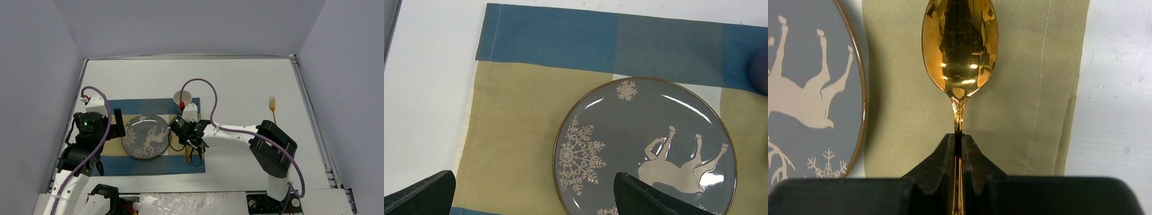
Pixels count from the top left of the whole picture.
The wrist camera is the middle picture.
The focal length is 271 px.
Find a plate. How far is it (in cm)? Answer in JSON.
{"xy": [643, 156], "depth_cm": 32.7}
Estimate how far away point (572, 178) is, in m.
0.32
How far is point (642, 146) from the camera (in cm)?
32.9
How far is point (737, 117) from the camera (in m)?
0.33
